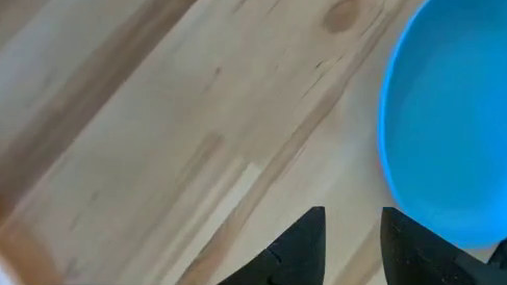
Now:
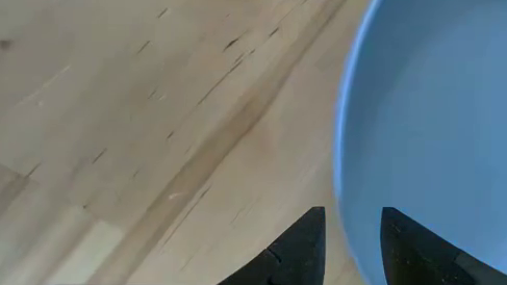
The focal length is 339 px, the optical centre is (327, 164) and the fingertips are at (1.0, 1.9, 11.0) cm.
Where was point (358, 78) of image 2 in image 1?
[390, 84]
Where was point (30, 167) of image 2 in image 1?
[223, 133]
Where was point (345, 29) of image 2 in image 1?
[381, 54]
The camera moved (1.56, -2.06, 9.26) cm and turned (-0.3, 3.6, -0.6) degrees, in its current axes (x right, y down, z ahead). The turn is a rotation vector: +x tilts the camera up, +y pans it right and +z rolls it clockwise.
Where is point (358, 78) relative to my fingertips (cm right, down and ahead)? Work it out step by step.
Match in image 1: (390, 84)
Lens distortion: small, but the shift is too small to rely on once the turn is undone
Estimated depth: about 13.3 cm
Right of the camera = (x - centre x) * depth / focal length = (358 - 327) * 13.3 / 339 = 1.2 cm
Down from the camera = (y - centre y) * depth / focal length = (78 - 164) * 13.3 / 339 = -3.4 cm
From the fingertips = (right, down, depth) - fingertips = (1.2, -3.4, 13.3) - (1.0, 1.9, 11.0) = (0.2, -5.3, 2.3) cm
Between the fingers? no
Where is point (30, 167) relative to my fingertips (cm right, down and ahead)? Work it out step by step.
Match in image 1: (223, 133)
Lens distortion: small
Without the rotation = (223, 133) rotated by (0.3, -3.6, 0.6) degrees = (199, 129)
Shift in x = 199 - 30 = 169 px
Pixels from centre = 199 - 327 = -128 px
Depth = (focal length * move right - pixels from centre * move ahead) / shift = (339 * 1.56 - (-128) * 9.26) / 169 = (528.84 - (-1185.28)) / 169 = 1714.12 / 169 = 10.1 cm
Right of the camera: about -9.0 cm
Down from the camera: about 0.1 cm
From the fingertips = (right, down, depth) - fingertips = (-9.0, 0.1, 10.1) - (1.0, 1.9, 11.0) = (-10.0, -1.8, -0.9) cm
Between the fingers? no
